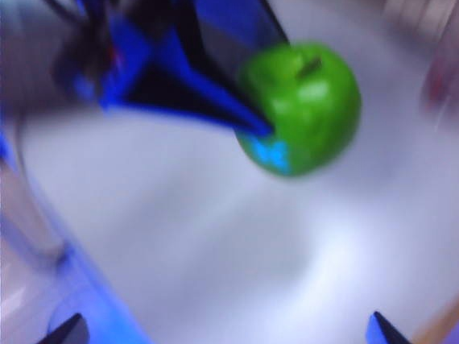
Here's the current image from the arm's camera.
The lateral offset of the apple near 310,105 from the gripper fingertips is 3.3 cm to the right.
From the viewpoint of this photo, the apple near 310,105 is 20.0 cm away.
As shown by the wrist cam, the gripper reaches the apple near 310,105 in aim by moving up.
